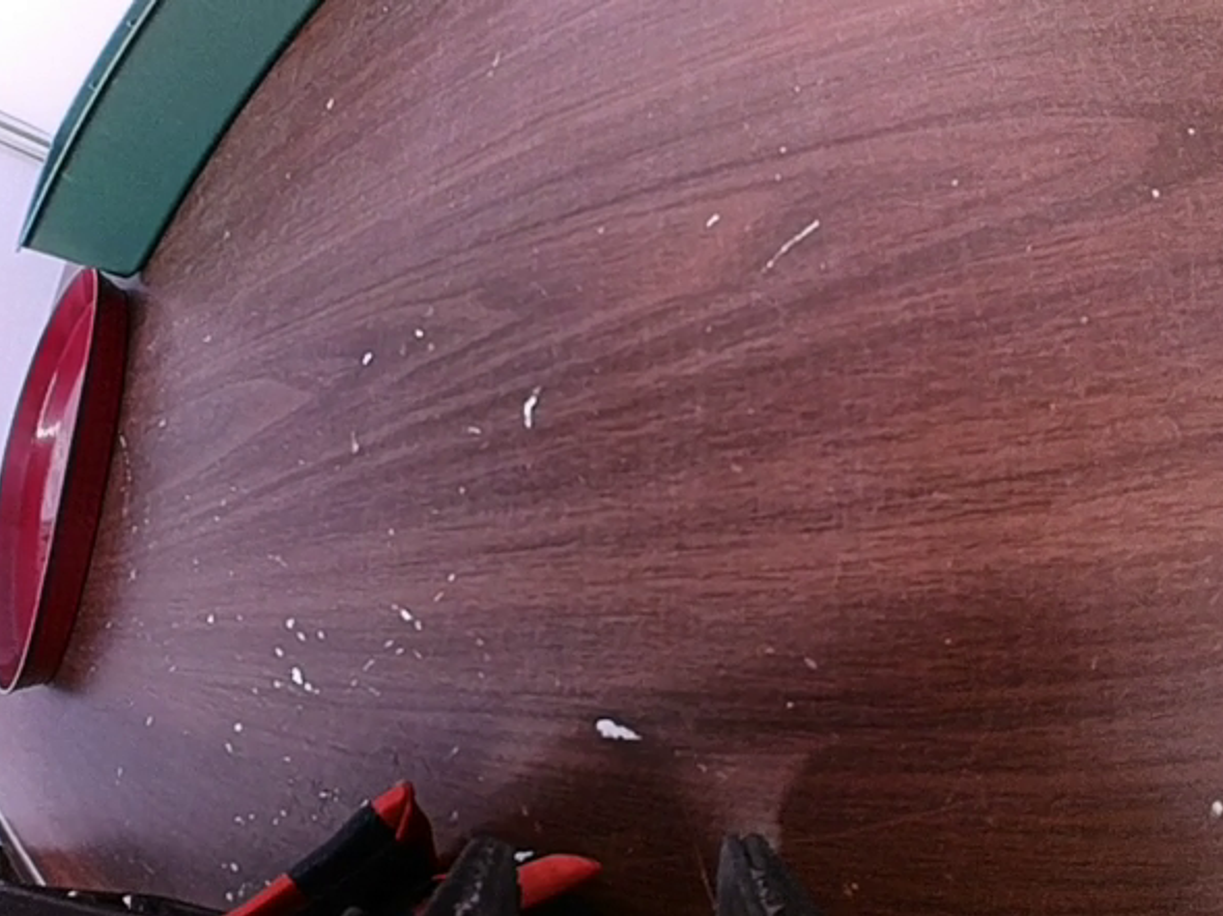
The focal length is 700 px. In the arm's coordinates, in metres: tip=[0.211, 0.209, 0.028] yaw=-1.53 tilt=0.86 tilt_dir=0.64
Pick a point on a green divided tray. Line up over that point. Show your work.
Green divided tray: pixel (183, 63)
Going straight down, the gripper lands at: (687, 839)
Error right in the image ≈ -0.243 m
Error up in the image ≈ 0.327 m
Image right, in the arm's axes = (cos(yaw), sin(yaw)) = (cos(-1.53), sin(-1.53)) = (0.041, -0.999)
Image up, in the arm's axes = (-sin(yaw), cos(yaw)) = (0.999, 0.041)
Move = error right × image right + error up × image up = -0.243 × (0.041, -0.999) + 0.327 × (0.999, 0.041) = (0.317, 0.256) m
Goal = tip + move = (0.211, 0.209) + (0.317, 0.256) = (0.528, 0.465) m
Length of the move = √(0.317² + 0.256²) = 0.407 m
Lined up before moving (within 0.02 m)? 0.407 ≥ 0.02, so no
